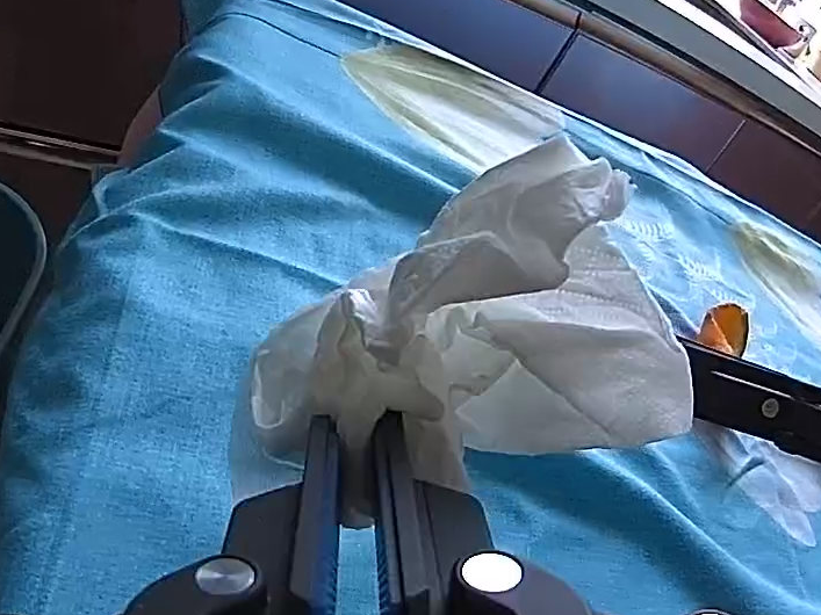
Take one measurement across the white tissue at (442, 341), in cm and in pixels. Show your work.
Real size ~ 7.4 cm
Endpoints: (251, 404), (638, 278)
Size in the image = sqrt((638 - 251)**2 + (404 - 278)**2) = 407 px
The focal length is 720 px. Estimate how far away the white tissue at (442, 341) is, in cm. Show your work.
Distance from the camera = focal length * real size / size in the image = 720 * 7.4 / 407 = 13.1 cm
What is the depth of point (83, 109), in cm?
67.6
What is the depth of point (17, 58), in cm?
61.9
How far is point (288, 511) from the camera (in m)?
0.09
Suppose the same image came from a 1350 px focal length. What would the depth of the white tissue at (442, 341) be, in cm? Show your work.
Distance from the camera = focal length * real size / size in the image = 1350 * 7.4 / 407 = 24.5 cm
